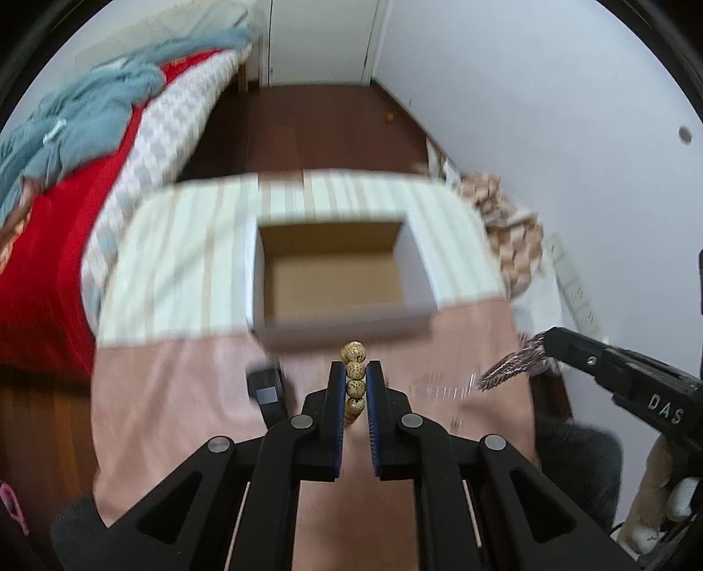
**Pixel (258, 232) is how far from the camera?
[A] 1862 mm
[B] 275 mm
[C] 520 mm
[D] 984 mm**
[B]

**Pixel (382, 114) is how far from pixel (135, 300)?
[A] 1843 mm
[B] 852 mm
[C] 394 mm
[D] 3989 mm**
[A]

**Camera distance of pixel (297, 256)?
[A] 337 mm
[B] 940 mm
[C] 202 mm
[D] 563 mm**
[A]

